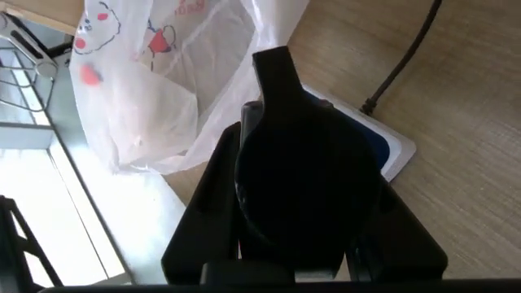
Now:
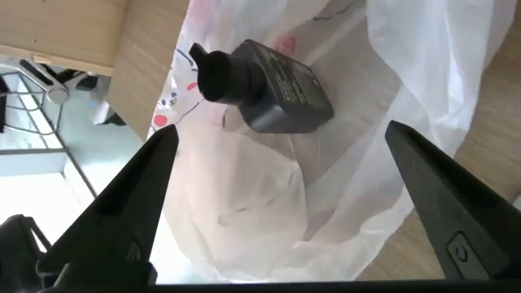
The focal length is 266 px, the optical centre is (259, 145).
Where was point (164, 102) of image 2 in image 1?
[81, 27]
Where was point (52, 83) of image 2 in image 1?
[42, 57]
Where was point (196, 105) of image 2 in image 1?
[112, 38]
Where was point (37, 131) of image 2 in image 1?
[26, 107]
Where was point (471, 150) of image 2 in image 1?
[299, 75]
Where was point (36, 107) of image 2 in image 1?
[28, 84]
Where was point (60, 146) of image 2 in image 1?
[48, 124]
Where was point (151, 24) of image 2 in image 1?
out of view
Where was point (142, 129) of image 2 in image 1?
hidden
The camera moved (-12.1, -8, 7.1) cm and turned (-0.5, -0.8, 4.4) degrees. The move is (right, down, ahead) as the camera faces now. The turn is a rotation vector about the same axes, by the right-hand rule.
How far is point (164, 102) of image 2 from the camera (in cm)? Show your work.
In image 1: (81, 27)
Lens distortion: small
With the camera's turn undone = (81, 27) rotated by (0.5, 0.8, -4.4) degrees = (77, 39)
Parallax in x = 77 - 164 = -87 px
Pixels from centre = 77 - 259 = -182 px
Depth = (focal length * move right - pixels from centre * move ahead) / parallax = (266 * (-12.1) - (-182) * 7.1) / (-87) = (-3218.6 - (-1292.2)) / (-87) = -1926.4 / (-87) = 22.1 cm
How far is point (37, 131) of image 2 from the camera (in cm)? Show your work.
In image 1: (26, 107)
Lens distortion: small
With the camera's turn undone = (26, 107) rotated by (0.5, 0.8, -4.4) degrees = (30, 123)
Parallax in y = 123 - 131 = -8 px, too small to triangulate
Depth by eye: about 247.4 cm
